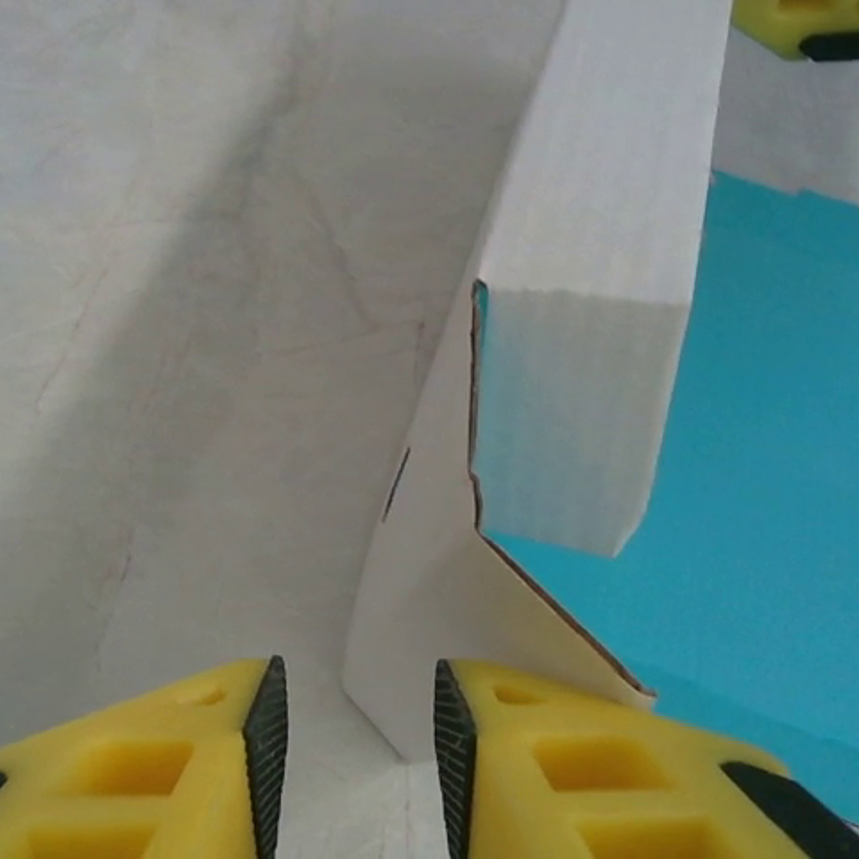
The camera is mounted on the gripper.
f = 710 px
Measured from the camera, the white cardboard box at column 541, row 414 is 0.093 meters away.
